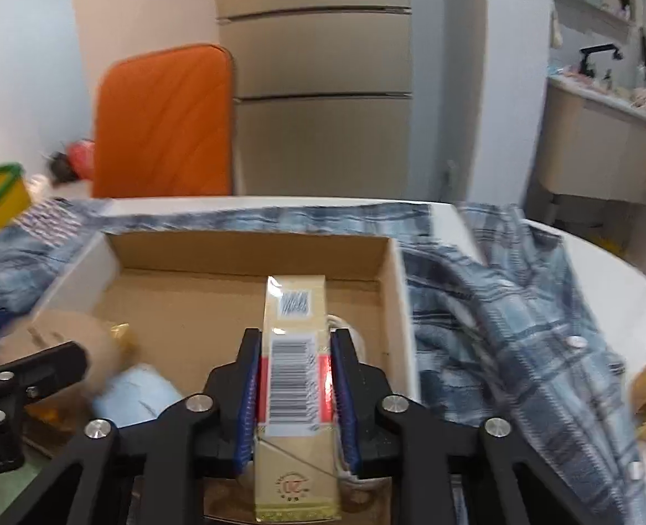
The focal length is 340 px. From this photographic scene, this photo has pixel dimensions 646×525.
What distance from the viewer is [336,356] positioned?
4.15 inches

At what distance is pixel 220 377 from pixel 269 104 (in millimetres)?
925

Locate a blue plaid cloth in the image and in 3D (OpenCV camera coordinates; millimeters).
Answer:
[507, 320], at (110, 35, 178)

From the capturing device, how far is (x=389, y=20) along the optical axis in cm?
70.9

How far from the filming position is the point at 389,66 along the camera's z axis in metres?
0.79

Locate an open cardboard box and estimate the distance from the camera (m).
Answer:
(253, 247), 0.243 m

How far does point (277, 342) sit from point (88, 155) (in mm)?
2837

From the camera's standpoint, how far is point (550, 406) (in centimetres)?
13.3

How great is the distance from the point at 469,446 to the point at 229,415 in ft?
0.19

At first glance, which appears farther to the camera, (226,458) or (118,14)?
(118,14)

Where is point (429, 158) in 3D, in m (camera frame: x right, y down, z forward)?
(0.504, -0.480, 1.481)

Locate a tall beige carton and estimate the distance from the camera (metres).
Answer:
(294, 375), 0.101 metres

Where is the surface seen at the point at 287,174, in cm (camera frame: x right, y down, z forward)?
(-10.7, -27.0, 101.5)

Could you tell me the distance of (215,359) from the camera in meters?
0.20

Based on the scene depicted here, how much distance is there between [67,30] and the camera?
185.5 centimetres

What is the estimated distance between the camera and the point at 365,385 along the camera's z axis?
0.09m

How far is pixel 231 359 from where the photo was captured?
20.2cm

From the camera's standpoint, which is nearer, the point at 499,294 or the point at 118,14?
the point at 499,294

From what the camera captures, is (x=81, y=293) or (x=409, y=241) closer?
(x=81, y=293)

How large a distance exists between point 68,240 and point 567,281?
49.7 centimetres
